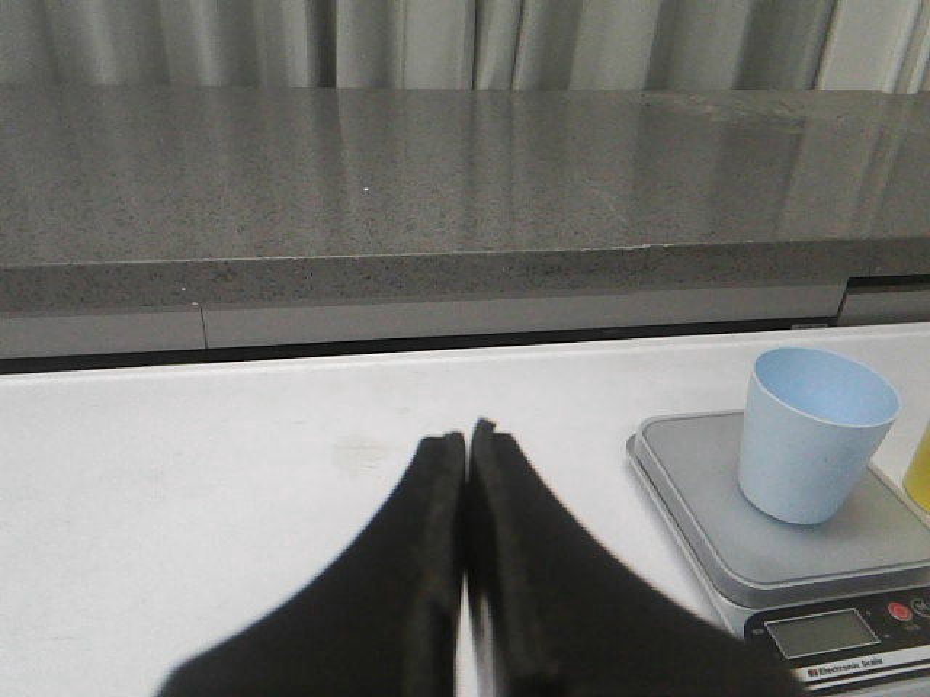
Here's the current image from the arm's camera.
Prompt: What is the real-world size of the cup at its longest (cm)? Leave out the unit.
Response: 10.1

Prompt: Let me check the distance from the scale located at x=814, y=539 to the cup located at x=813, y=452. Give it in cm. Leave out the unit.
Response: 6.0

